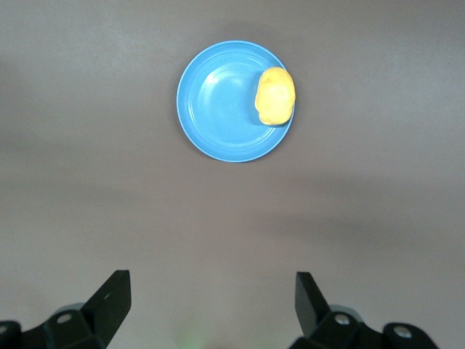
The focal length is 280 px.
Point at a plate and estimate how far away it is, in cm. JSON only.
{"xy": [219, 105], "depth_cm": 49.4}
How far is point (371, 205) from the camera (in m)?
0.538
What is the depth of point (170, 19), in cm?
46.6
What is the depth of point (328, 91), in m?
0.489
